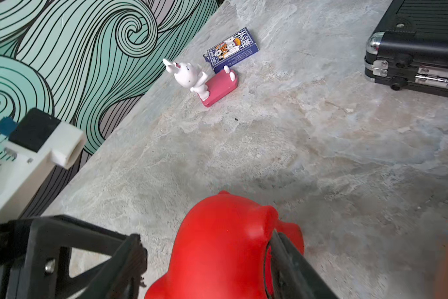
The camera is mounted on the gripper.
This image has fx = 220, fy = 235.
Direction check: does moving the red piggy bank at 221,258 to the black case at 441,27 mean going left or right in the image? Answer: Right
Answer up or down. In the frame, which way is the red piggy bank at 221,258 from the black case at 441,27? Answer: Down
